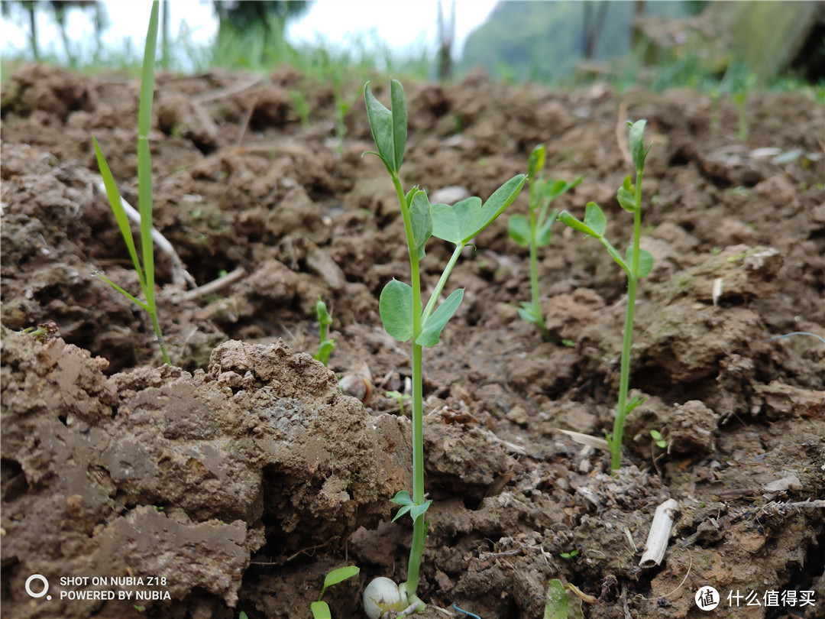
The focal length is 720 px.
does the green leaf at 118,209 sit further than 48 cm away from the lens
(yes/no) No
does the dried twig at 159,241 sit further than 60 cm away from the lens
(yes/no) No
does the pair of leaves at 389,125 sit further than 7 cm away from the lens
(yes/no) Yes
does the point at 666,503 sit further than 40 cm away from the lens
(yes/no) No
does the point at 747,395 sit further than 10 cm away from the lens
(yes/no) Yes
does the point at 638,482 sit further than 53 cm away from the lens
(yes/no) No
